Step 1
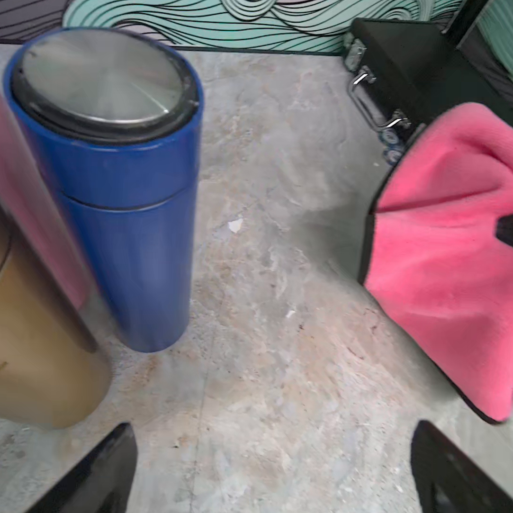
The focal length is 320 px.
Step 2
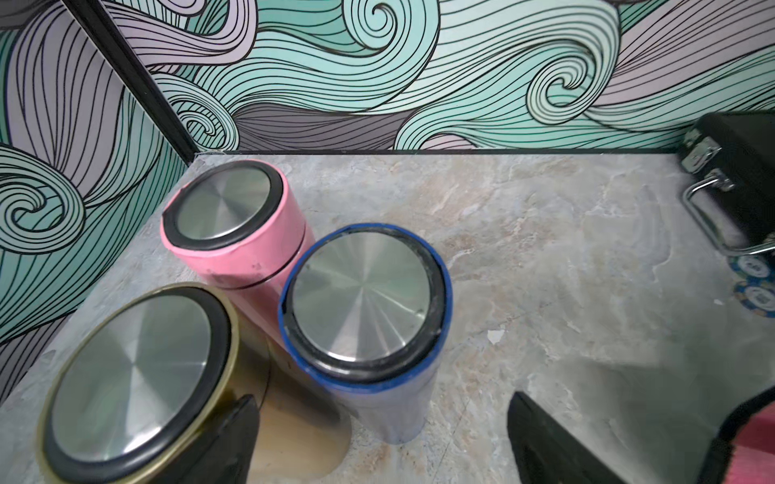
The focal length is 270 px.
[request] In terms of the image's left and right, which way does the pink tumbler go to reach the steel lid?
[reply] Right
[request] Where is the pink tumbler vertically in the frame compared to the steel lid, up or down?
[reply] Up
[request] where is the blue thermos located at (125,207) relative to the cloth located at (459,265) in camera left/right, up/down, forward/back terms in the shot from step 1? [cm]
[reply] 21.9 centimetres to the left, 2.8 centimetres up and 15.6 centimetres back
